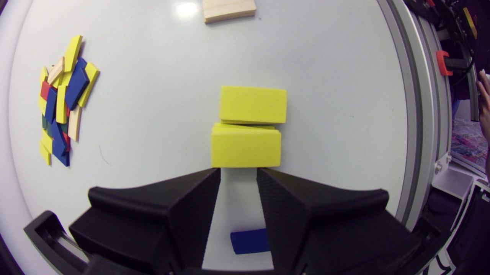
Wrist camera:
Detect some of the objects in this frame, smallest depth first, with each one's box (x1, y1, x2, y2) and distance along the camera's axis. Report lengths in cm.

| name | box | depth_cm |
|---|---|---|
| yellow block | [219, 86, 287, 124] | 10.6 |
| light wooden block | [203, 0, 256, 24] | 10.9 |
| yellow block | [211, 128, 281, 168] | 11.0 |
| blue block | [230, 228, 270, 254] | 12.1 |

